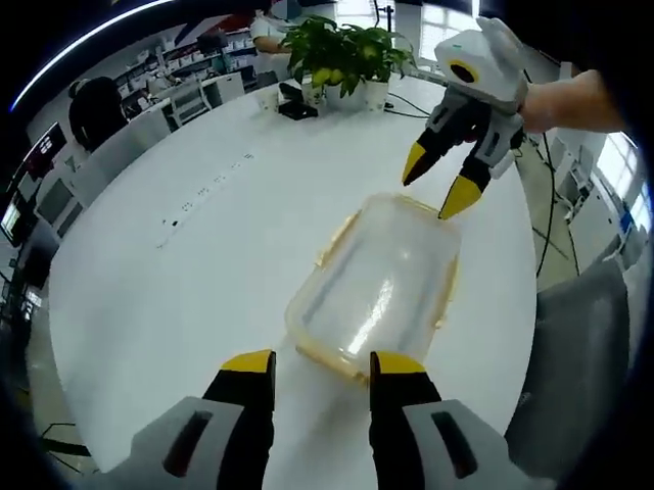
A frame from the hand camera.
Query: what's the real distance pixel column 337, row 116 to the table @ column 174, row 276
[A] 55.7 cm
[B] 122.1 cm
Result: A
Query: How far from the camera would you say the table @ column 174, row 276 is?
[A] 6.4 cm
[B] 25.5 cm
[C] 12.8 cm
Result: B
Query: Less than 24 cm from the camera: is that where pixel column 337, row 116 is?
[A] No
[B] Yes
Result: A
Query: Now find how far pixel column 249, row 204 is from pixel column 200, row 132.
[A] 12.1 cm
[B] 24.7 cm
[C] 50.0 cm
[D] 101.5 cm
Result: C
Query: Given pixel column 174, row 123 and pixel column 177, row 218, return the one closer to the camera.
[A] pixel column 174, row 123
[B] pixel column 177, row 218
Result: B
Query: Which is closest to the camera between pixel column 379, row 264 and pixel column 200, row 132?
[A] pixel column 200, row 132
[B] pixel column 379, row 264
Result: B
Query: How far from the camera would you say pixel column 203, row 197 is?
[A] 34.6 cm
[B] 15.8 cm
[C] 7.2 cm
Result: A
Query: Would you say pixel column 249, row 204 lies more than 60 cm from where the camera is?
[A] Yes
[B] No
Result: B
